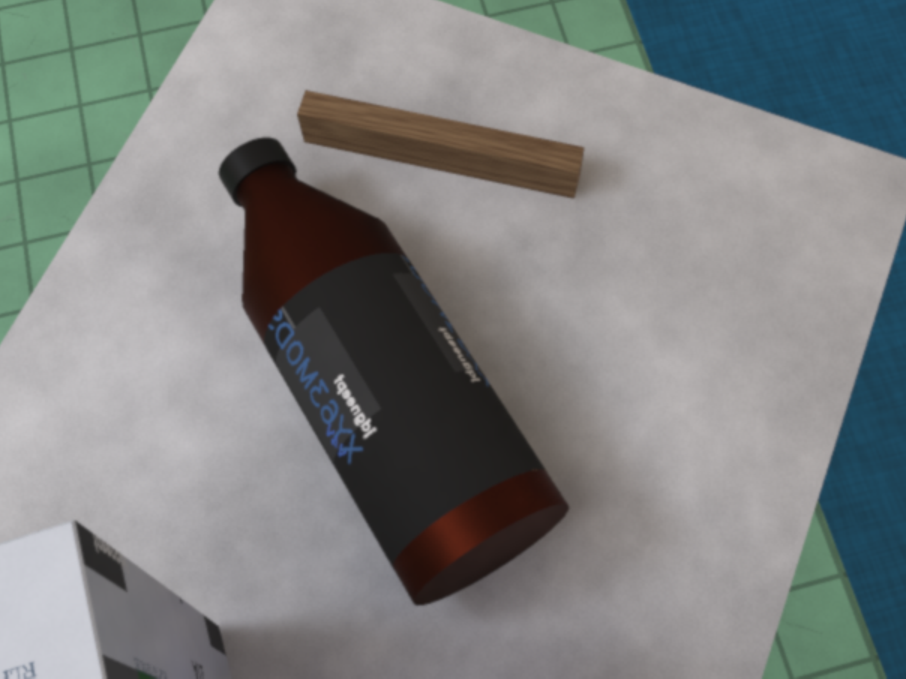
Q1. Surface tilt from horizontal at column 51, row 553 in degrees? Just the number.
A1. 0

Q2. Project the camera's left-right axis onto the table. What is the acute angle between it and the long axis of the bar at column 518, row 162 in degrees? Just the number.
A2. 14

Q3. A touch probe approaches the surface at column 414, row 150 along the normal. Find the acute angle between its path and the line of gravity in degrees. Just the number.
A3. 90

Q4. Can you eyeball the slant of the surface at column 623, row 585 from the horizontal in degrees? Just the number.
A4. 0

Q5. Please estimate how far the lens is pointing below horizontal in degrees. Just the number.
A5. 68

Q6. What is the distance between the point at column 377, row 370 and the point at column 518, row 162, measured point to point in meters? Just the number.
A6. 0.134

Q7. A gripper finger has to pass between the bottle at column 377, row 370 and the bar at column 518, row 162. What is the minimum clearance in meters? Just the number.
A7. 0.024

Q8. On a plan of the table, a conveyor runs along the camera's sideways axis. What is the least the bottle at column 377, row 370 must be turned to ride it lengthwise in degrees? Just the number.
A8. 59

